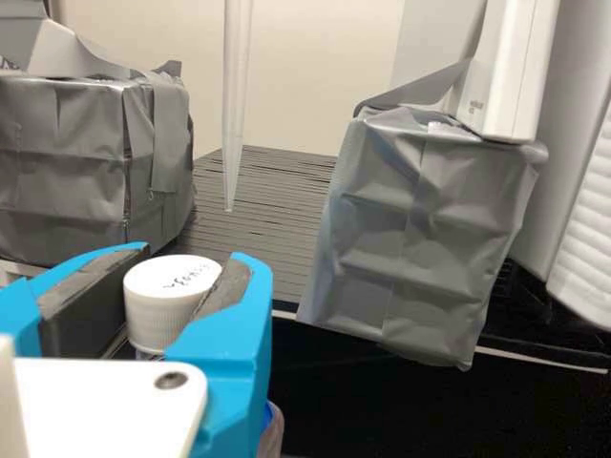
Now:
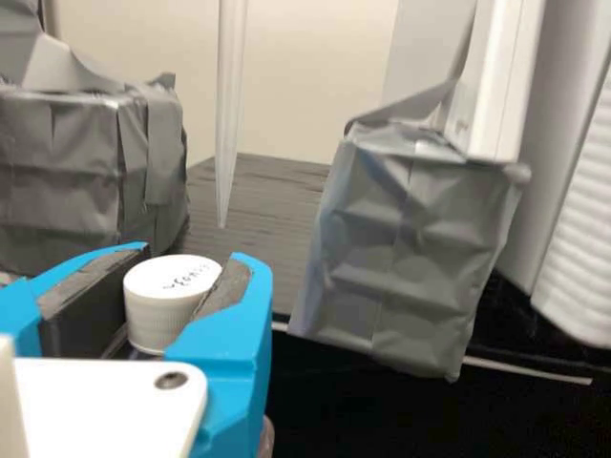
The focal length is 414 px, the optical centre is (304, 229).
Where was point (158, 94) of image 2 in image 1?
[164, 81]
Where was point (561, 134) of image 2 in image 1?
[579, 114]
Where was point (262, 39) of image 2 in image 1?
[268, 31]
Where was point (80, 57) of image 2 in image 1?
[85, 43]
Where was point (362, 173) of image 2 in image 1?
[372, 154]
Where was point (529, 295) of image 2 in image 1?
[544, 281]
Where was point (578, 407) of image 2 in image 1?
[593, 398]
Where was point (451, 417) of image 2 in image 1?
[462, 407]
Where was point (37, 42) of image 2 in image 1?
[42, 27]
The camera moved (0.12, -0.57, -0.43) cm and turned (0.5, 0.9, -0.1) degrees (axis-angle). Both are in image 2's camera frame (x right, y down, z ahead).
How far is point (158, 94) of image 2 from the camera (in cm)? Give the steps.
In image 1: (164, 81)
Lens distortion: small
With the camera's turn undone = (164, 81) rotated by (-0.5, -0.9, 0.1) degrees = (157, 84)
Shift in y = 84 - 94 = -10 px
Pixels from centre = 84 - 229 = -145 px
Depth = (focal length · move down - pixels from centre · move ahead) / shift = (414 · (-0.57) - (-145) · (-0.43)) / (-10) = (-235.98 - 62.35) / (-10) = -298.33 / (-10) = 29.8 cm
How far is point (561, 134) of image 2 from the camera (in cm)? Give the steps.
In image 1: (579, 114)
Lens distortion: small
With the camera's turn undone = (579, 114) rotated by (-0.5, -0.9, 0.1) degrees = (569, 120)
Shift in y = 120 - 134 = -14 px
Pixels from centre = 120 - 229 = -109 px
Depth = (focal length · move down - pixels from centre · move ahead) / shift = (414 · (-0.57) - (-109) · (-0.43)) / (-14) = (-235.98 - 46.87) / (-14) = -282.85 / (-14) = 20.2 cm
